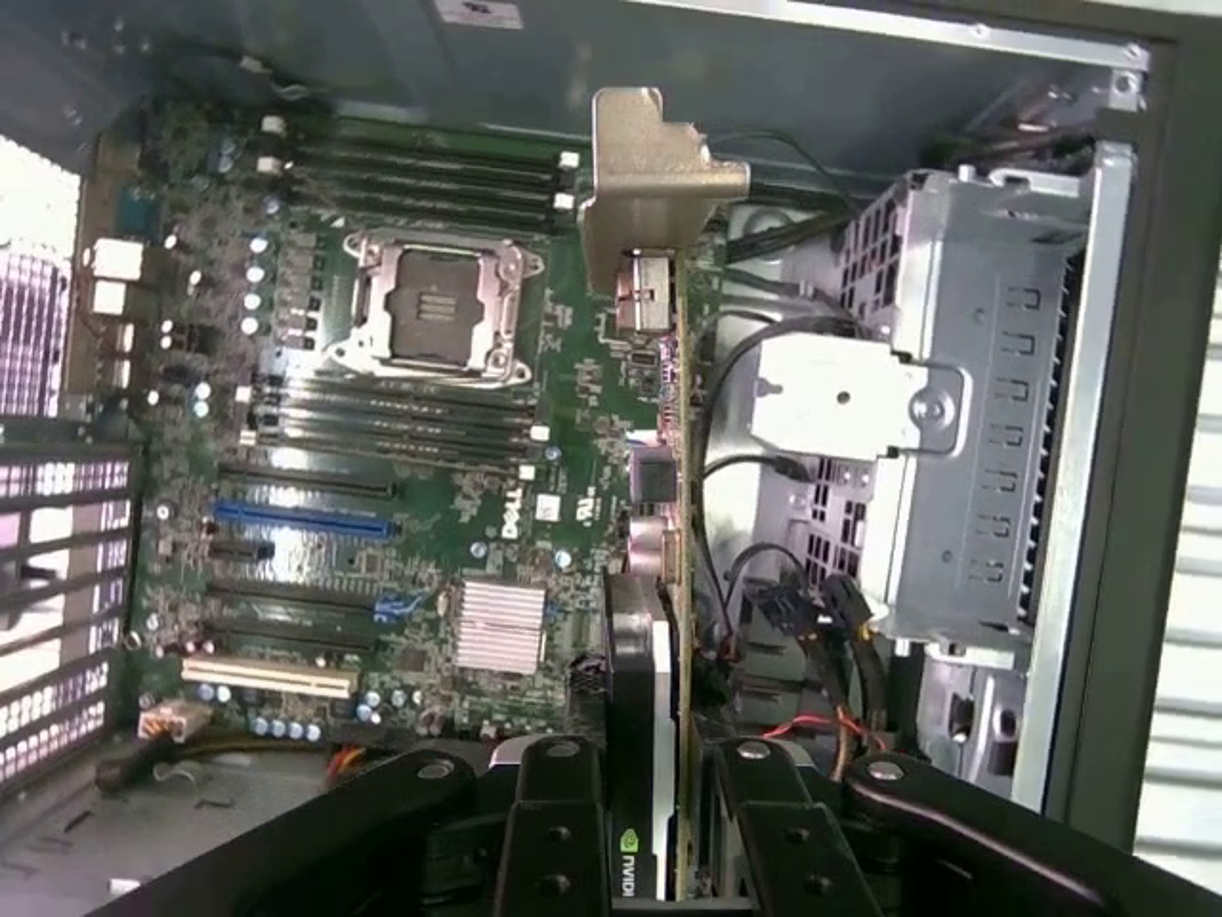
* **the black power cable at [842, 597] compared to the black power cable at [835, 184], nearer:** The black power cable at [842, 597].
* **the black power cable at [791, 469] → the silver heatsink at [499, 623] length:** 172mm.
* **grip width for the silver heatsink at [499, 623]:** 42mm.
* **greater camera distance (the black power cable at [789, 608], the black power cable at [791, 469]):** The black power cable at [791, 469].
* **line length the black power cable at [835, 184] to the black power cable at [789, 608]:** 218mm.
